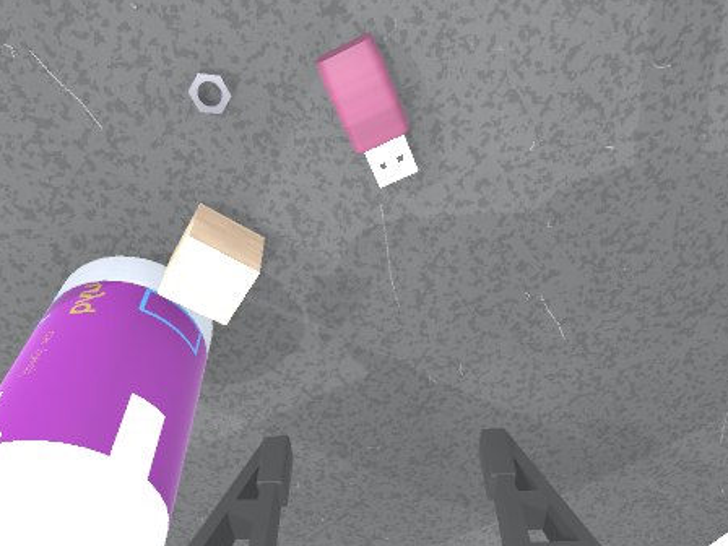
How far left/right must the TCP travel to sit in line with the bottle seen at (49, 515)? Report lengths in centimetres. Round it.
The side-to-side move that centers the gripper on the bottle seen at (49, 515) is 7 centimetres to the left.

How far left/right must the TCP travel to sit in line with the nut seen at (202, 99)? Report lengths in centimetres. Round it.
The side-to-side move that centers the gripper on the nut seen at (202, 99) is 5 centimetres to the left.

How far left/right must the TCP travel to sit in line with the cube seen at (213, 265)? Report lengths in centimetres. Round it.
The side-to-side move that centers the gripper on the cube seen at (213, 265) is 5 centimetres to the left.

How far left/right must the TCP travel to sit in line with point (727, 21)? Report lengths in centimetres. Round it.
The side-to-side move that centers the gripper on point (727, 21) is 9 centimetres to the right.

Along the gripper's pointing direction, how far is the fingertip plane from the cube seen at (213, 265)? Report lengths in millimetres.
Looking down the gripper's axis, the fingertips are behind the cube seen at (213, 265) by 46 millimetres.

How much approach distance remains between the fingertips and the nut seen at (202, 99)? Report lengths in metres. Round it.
For the fingertips to be even with the nut seen at (202, 99), the arm must advance 0.06 metres.

